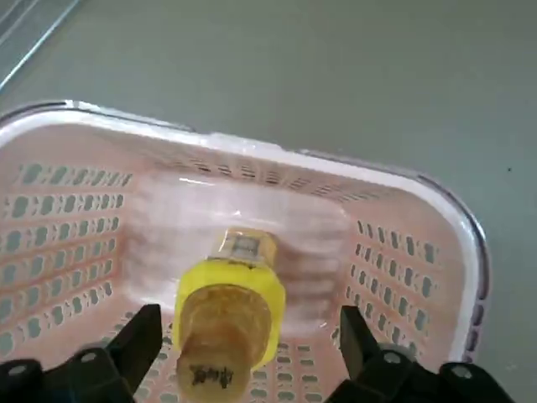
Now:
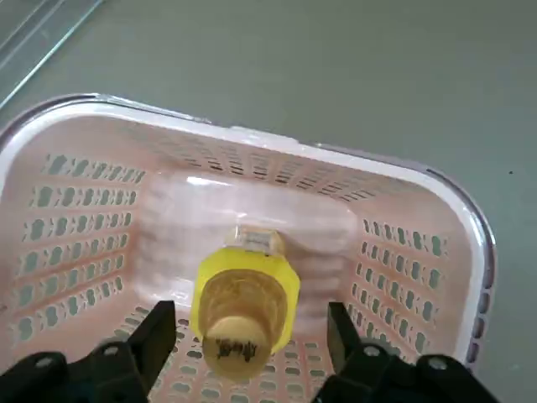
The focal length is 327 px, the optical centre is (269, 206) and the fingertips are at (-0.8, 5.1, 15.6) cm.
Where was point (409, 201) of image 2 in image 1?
[401, 206]
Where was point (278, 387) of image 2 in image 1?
[269, 394]
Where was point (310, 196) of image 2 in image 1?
[302, 197]
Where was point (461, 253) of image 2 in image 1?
[453, 264]
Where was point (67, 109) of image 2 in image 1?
[36, 117]
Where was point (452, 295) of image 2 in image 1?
[445, 307]
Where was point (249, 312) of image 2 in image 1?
[227, 334]
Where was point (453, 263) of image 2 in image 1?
[446, 272]
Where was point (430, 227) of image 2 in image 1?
[422, 233]
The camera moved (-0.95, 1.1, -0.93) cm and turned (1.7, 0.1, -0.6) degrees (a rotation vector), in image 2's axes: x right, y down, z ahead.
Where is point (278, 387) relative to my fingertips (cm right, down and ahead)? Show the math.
Match in image 1: (269, 394)
Lens distortion: small
Without the rotation = (269, 394) rotated by (-1.7, -0.1, 0.6) degrees = (266, 407)
Parallax in y = 407 - 387 = 20 px
Pixels from centre = 407 - 206 = 201 px
Depth = (focal length * move down - pixels from centre * move ahead) / parallax = (327 * 1.1 - 201 * (-0.93)) / 20 = (359.7 - (-186.93)) / 20 = 546.63 / 20 = 27.3 cm
Right of the camera ~ 0.7 cm
Down from the camera ~ 15.3 cm
From the fingertips = (right, down, depth) - fingertips = (0.7, 15.3, 27.3) - (-0.8, 5.1, 15.6) = (1.5, 10.2, 11.7) cm
Is that point where the fingertips would close? no
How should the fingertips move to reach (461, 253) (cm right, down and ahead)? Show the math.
Match in image 1: (453, 264)
Lens distortion: small
Without the rotation = (453, 264) rotated by (-1.7, -0.1, 0.6) degrees = (453, 276)
Parallax in y = 276 - 253 = 23 px
Pixels from centre = 276 - 206 = 70 px
Depth = (focal length * move down - pixels from centre * move ahead) / parallax = (327 * 1.1 - 70 * (-0.93)) / 23 = (359.7 - (-65.1)) / 23 = 424.8 / 23 = 18.5 cm
Right of the camera = (x - centre x) * depth / focal length = (461 - 269) * 18.5 / 327 = 10.9 cm
Down from the camera = (y - centre y) * depth / focal length = (253 - 206) * 18.5 / 327 = 2.7 cm
From the fingertips = (right, down, depth) - fingertips = (10.9, 2.7, 18.5) - (-0.8, 5.1, 15.6) = (11.7, -2.4, 2.9) cm
Is that point where the fingertips would close? no
